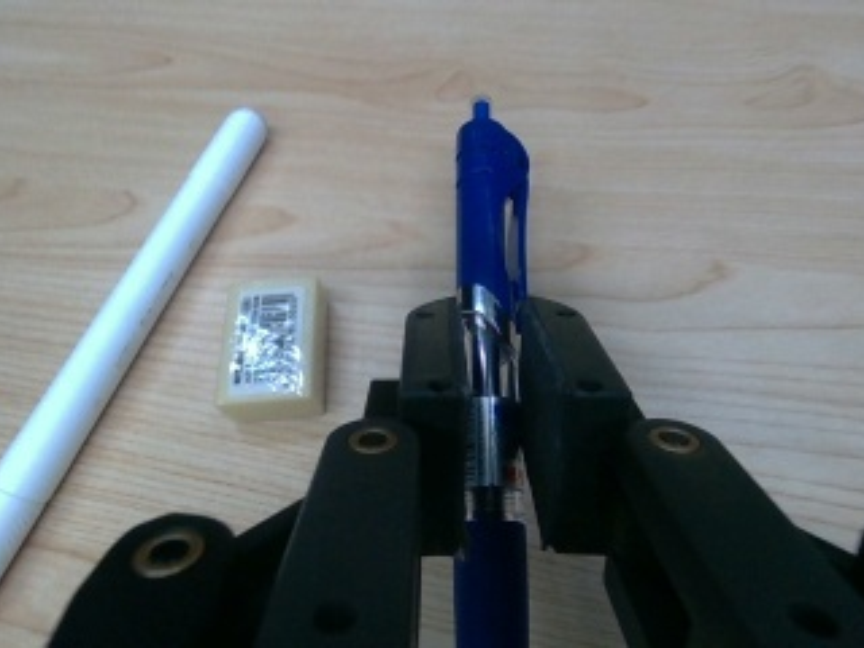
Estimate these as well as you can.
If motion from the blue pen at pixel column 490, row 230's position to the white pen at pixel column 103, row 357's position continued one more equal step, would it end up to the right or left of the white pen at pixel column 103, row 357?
Left

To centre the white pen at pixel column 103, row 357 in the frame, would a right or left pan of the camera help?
Left

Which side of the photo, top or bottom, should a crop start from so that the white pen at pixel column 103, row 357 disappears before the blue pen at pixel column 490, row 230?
Bottom

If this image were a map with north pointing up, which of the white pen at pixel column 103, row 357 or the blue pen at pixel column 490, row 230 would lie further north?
The blue pen

